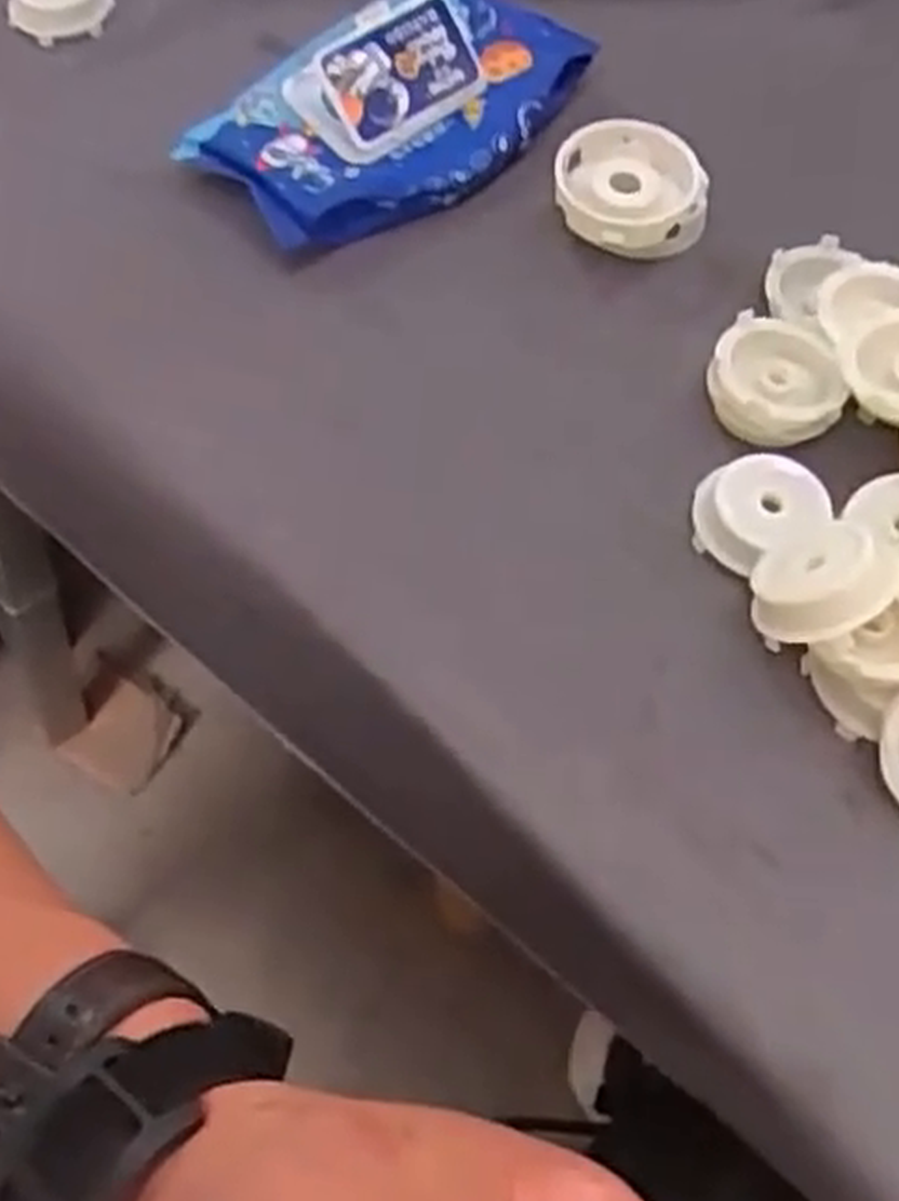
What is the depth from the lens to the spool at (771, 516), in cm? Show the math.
Edges: (696, 549), (810, 471)
Actual size parallel to the image plane ~ 5.5 cm
Size in pixels = sqrt((810 - 696)**2 + (549 - 471)**2) = 138 px
Focal length ~ 1180 px
Distance from the camera = focal length * actual size / size in pixels = 1180 * 5.5 / 138 = 47.0 cm
